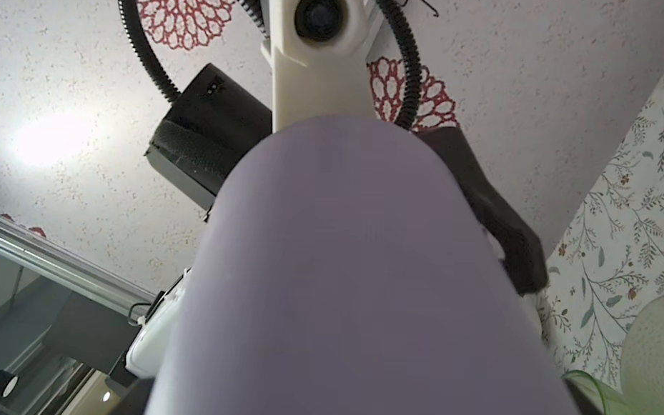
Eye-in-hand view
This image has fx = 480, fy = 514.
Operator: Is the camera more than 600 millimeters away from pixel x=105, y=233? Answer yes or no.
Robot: Yes.
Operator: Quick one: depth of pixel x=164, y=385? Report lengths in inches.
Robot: Around 3 inches.
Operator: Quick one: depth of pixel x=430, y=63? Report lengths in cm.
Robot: Around 66 centimeters.
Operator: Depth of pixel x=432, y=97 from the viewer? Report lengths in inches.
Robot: Around 27 inches.
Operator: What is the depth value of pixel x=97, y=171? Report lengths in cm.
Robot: Around 78 centimeters.
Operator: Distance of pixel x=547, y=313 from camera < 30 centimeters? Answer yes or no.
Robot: No.
